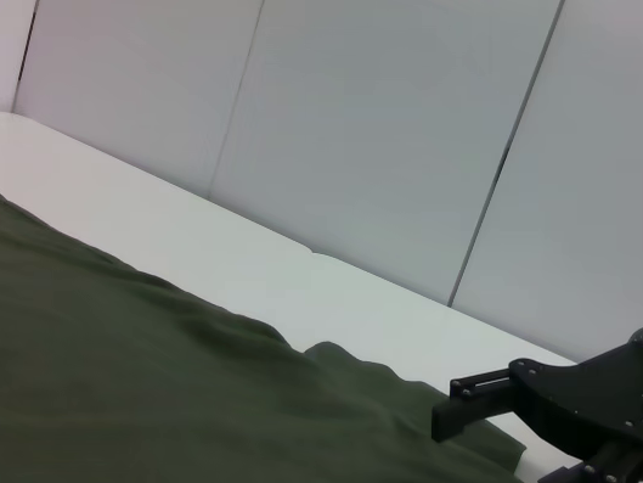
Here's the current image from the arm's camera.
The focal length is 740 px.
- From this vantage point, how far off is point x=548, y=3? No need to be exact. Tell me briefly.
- Roughly 83 centimetres from the viewpoint.
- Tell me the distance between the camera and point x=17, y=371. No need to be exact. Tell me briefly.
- Depth: 43 centimetres.
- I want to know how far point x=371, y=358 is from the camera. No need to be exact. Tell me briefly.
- Looks like 63 centimetres.
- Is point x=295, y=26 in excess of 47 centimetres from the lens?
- Yes.
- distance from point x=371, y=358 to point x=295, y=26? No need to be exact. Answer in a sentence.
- It's about 51 centimetres.
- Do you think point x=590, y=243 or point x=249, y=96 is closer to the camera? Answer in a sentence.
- Point x=590, y=243 is closer to the camera.
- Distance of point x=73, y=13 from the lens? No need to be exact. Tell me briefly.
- Approximately 112 centimetres.
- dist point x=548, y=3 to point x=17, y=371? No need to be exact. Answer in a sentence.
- I'd say 68 centimetres.
